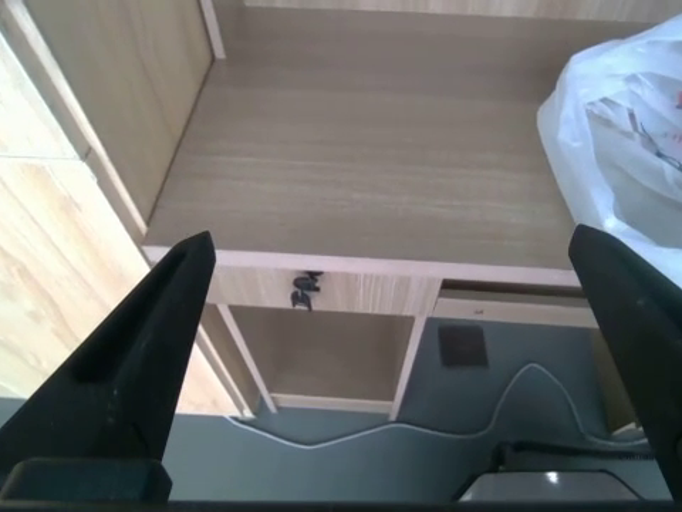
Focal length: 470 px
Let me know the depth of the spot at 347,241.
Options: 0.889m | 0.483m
0.483m
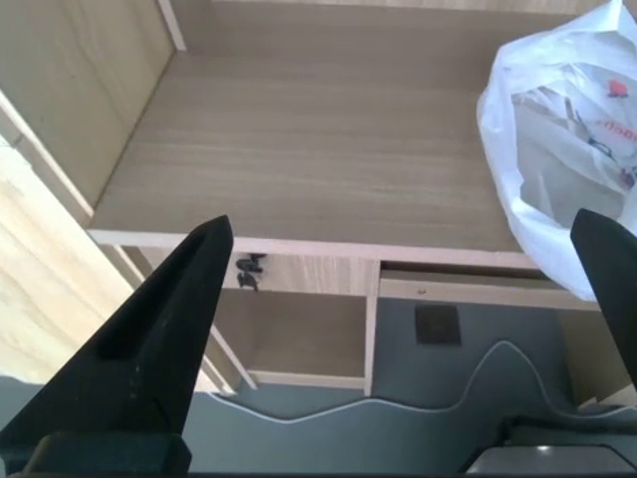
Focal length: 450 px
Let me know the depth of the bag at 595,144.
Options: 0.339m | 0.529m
0.529m
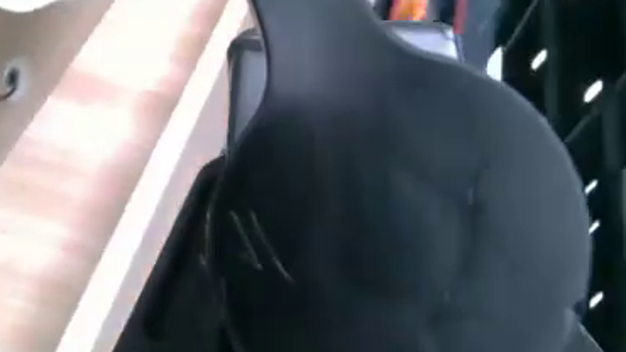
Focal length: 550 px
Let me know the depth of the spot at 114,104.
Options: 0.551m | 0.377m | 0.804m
0.804m
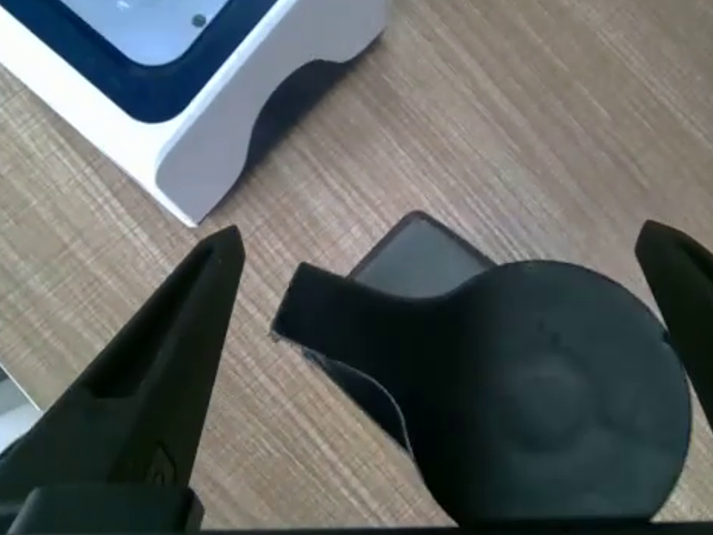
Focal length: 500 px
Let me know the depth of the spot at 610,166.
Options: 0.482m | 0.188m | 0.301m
0.188m
